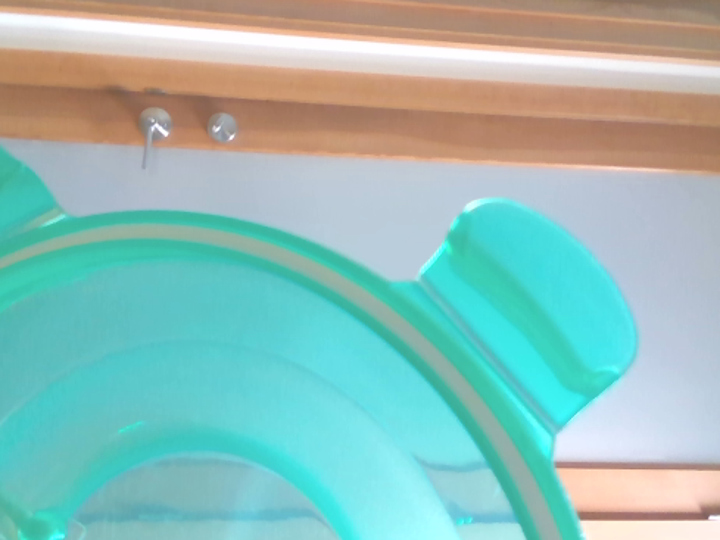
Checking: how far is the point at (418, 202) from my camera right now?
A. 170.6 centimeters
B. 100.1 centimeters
A. 170.6 centimeters
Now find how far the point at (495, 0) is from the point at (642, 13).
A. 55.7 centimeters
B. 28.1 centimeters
B. 28.1 centimeters
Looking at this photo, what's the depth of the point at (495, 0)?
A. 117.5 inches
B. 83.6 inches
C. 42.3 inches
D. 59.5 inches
D. 59.5 inches
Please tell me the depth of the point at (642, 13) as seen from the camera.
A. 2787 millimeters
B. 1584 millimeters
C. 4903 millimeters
B. 1584 millimeters
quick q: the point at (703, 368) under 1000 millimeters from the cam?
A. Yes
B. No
B. No
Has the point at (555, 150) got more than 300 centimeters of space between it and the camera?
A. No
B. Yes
A. No
